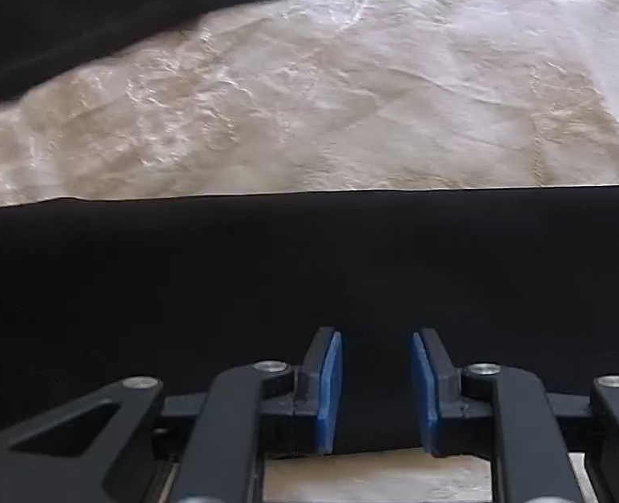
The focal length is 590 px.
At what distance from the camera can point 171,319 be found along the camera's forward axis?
262mm

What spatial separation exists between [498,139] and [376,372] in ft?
0.415

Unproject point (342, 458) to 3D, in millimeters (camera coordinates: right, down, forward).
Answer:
(12, 83, 228)

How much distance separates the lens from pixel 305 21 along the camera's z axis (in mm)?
307

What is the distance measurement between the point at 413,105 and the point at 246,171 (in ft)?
0.289

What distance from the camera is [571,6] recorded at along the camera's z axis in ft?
0.967

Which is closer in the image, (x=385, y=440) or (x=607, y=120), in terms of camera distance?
(x=385, y=440)

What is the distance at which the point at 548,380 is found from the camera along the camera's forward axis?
0.215 metres

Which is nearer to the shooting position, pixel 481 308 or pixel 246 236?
pixel 481 308

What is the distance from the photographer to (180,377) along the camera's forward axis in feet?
0.844

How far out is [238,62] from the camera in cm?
30.4

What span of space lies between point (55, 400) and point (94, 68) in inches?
7.34

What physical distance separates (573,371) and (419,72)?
16.5cm

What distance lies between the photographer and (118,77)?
31.6 cm

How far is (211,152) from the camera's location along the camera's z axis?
292 mm

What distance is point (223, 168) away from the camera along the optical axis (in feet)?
0.945

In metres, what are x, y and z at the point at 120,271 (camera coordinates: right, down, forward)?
(-0.088, 0.010, 0.269)

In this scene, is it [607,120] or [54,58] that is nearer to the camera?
[607,120]

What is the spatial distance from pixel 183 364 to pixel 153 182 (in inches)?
3.67

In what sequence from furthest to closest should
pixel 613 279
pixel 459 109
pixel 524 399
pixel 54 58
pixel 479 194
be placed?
pixel 54 58 > pixel 459 109 > pixel 479 194 > pixel 613 279 > pixel 524 399

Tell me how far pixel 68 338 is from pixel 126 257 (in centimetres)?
4.8

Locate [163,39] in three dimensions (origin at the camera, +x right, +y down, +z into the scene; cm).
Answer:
(-8.5, -11.8, 31.9)

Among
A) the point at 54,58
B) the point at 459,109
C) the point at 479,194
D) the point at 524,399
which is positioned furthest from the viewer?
the point at 54,58
